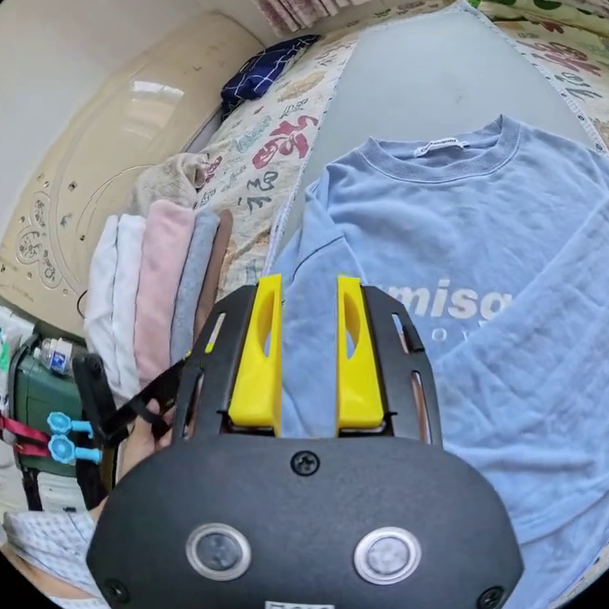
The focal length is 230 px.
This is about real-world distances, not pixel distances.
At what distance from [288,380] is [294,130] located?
62.4 centimetres

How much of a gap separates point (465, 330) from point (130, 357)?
19.71 inches

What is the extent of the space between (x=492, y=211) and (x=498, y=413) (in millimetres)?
207

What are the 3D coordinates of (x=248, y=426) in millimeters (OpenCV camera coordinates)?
(-16, 36, 64)

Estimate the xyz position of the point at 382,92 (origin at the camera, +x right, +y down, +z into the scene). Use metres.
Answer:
(0.179, -0.472, 0.374)

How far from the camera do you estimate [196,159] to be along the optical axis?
0.75m

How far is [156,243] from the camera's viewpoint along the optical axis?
0.41 m

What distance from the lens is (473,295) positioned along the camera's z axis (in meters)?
0.20

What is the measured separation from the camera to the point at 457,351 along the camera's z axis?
18.9 centimetres

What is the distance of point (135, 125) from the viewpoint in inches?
33.22

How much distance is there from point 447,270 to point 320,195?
0.23 metres

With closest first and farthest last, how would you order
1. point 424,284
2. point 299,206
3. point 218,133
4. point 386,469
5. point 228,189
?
point 386,469 < point 424,284 < point 299,206 < point 228,189 < point 218,133

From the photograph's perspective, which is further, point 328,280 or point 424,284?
point 328,280

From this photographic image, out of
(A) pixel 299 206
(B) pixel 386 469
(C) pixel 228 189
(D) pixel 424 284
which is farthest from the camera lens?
(C) pixel 228 189

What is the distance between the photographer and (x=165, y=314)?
1.337ft

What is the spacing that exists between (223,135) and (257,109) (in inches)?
7.94

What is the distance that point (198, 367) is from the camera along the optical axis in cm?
7.5

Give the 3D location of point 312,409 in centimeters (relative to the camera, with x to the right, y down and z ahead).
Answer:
(1.0, 12.0, 25.6)

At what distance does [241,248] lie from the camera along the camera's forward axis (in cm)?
48.7

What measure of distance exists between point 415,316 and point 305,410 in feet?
0.53

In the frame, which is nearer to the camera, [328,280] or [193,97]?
[328,280]

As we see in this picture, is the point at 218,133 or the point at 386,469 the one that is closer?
the point at 386,469

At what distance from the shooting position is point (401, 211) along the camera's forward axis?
10.20 inches
